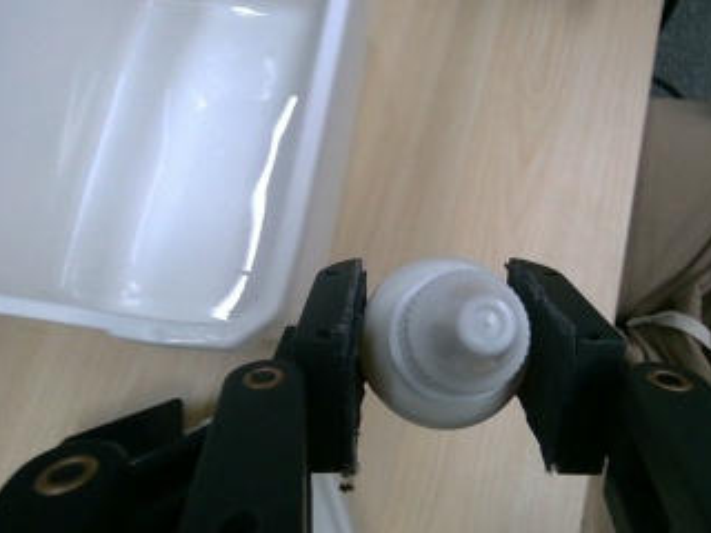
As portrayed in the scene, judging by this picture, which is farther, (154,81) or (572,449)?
(154,81)

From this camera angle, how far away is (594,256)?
27.8 centimetres

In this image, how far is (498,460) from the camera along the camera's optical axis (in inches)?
10.14

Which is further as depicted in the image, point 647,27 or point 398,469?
point 647,27

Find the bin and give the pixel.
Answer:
[289, 223]

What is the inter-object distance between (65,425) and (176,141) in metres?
0.178

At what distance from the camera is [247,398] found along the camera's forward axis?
0.220 feet

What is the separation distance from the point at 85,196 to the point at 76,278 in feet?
0.170

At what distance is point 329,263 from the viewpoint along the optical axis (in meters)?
0.290

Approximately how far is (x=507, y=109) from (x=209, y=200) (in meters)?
0.197

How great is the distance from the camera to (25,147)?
1.032 ft

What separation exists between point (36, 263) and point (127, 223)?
5.7 centimetres

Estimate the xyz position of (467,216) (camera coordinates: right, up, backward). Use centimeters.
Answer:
(6.9, 3.1, -29.0)

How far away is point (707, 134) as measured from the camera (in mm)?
377

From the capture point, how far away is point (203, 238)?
299mm

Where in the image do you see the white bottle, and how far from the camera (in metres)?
[445, 340], 0.077 metres

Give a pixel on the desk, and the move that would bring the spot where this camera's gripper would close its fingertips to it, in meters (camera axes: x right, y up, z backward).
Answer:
(478,134), offset (0.060, 0.092, -0.190)

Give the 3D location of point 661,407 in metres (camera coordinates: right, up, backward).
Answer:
(0.040, -0.019, -0.060)

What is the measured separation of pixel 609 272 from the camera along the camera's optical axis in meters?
0.275

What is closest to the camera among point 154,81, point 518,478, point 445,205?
point 518,478
